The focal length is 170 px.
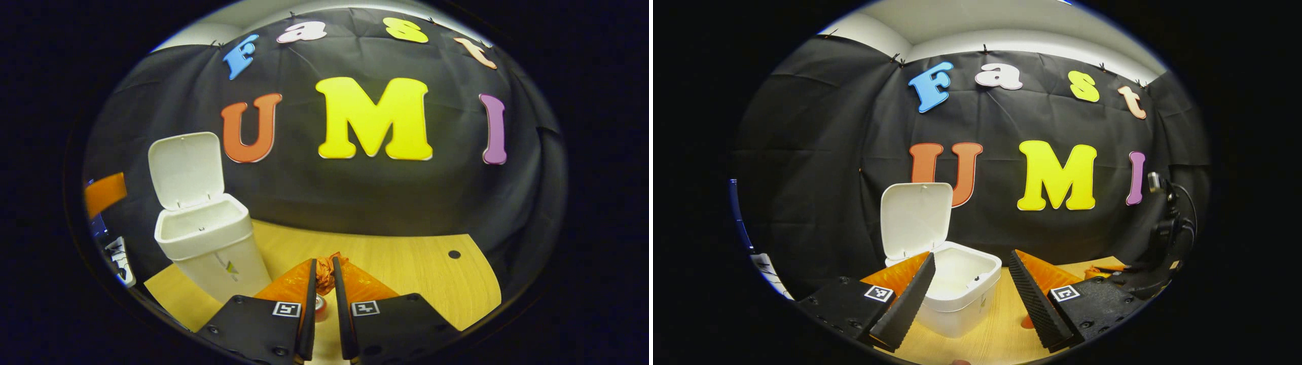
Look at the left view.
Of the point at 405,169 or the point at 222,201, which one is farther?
the point at 405,169

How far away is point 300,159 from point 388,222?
0.451 meters

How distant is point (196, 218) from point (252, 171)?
0.366 meters

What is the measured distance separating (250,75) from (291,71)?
24.0 centimetres

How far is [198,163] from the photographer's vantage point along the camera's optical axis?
32.4cm

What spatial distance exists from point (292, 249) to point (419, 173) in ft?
1.931

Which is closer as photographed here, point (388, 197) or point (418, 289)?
point (418, 289)

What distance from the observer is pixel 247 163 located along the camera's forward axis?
65.4 cm

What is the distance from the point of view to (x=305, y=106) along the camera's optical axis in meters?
0.519

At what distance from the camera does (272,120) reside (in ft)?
1.863

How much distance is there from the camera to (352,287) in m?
0.080

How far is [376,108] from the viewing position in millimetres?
462

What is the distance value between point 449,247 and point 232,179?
3.581 ft

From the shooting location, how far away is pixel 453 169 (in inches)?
17.83

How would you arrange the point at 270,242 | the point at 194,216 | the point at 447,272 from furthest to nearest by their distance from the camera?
1. the point at 270,242
2. the point at 447,272
3. the point at 194,216

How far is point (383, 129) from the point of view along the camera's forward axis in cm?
48.0

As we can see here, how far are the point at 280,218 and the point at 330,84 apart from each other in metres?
0.676

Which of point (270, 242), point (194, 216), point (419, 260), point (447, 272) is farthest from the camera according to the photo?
point (270, 242)

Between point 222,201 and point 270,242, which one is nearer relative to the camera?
point 222,201

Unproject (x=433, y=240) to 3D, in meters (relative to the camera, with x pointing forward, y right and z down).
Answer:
(0.599, 0.506, 0.284)

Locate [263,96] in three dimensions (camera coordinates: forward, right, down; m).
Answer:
(0.549, -0.262, -0.433)

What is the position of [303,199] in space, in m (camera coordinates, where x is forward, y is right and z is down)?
(0.642, -0.090, 0.056)

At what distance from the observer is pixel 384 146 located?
1.636 feet
